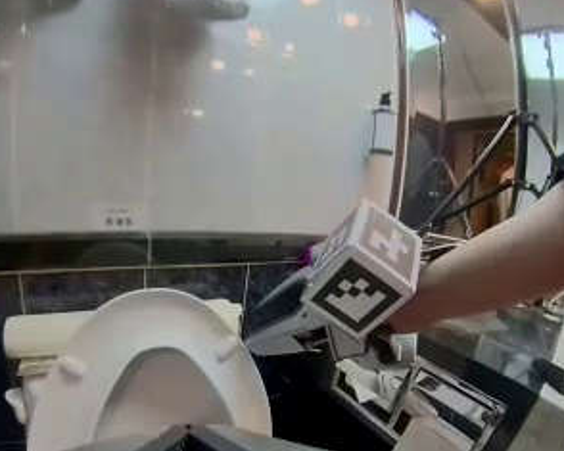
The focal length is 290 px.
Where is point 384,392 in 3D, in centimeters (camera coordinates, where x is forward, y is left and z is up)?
(48.6, -20.1, -28.8)

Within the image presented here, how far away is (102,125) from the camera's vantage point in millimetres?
421

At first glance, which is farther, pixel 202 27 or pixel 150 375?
pixel 202 27

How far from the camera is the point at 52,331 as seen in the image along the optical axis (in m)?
0.337

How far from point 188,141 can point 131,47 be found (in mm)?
198

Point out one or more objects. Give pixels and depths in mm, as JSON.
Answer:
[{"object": "seat", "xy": [152, 356], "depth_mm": 304}]

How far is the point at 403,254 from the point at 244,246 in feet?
1.383

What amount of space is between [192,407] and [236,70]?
613 mm

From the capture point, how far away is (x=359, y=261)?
220mm

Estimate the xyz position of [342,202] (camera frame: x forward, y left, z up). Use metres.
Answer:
(0.792, -0.157, 0.060)

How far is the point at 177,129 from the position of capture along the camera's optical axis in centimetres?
50.5

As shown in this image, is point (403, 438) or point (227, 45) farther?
point (227, 45)

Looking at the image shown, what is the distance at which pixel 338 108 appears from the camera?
743mm

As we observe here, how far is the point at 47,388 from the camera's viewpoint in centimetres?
22.6

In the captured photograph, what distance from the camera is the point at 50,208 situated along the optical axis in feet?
1.242

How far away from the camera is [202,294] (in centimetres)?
57.5

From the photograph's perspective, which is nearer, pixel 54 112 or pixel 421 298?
pixel 421 298

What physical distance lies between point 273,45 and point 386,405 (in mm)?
747
